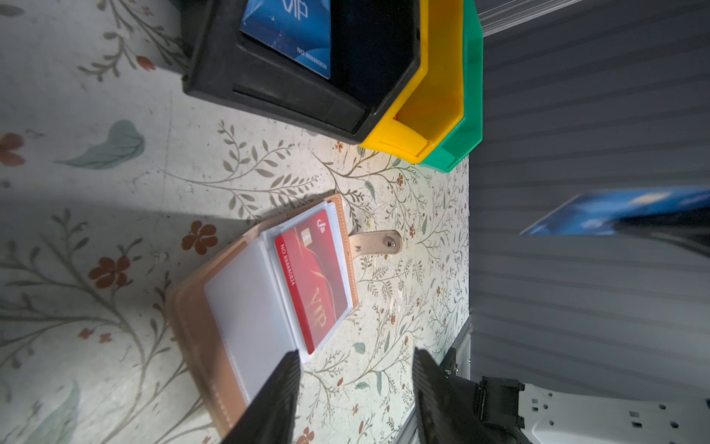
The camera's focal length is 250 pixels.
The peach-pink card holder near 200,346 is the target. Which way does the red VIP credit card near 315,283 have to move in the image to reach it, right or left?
left
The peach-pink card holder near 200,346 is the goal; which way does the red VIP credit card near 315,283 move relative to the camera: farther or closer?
closer
